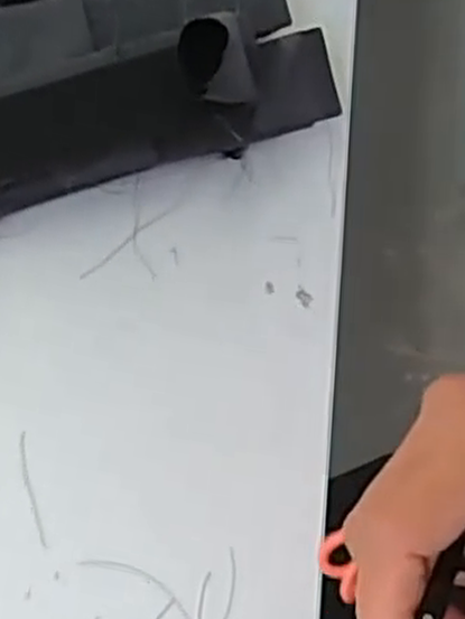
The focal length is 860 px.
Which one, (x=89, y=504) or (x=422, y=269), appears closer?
(x=89, y=504)

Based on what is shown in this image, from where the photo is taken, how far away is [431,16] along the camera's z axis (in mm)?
1458

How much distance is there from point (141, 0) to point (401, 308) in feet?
3.377

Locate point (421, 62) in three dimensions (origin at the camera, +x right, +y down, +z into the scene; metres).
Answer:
(0.307, -0.407, 1.439)

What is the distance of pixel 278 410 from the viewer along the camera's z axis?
387 mm

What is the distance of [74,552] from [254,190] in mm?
200

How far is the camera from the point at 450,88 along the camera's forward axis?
145.1 centimetres

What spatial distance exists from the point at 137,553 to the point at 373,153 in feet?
3.904

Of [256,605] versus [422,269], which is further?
[422,269]

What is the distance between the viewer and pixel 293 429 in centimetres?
38.3

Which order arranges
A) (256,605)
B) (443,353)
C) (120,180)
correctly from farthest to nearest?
(443,353) → (120,180) → (256,605)

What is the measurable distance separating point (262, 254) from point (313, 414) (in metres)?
0.085

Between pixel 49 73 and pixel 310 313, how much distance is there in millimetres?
169

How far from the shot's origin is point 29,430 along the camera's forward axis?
36.8 centimetres

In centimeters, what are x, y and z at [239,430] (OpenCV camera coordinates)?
(0.2, 5.3, 38.1)

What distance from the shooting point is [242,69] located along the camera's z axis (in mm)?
391

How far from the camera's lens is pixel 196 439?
14.81 inches

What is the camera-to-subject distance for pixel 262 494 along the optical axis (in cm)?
36.5

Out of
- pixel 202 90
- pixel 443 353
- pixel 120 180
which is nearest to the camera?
pixel 202 90

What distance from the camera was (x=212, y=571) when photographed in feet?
1.144

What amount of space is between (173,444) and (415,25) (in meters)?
1.210

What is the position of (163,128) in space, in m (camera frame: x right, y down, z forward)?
(-0.034, -0.088, 0.412)
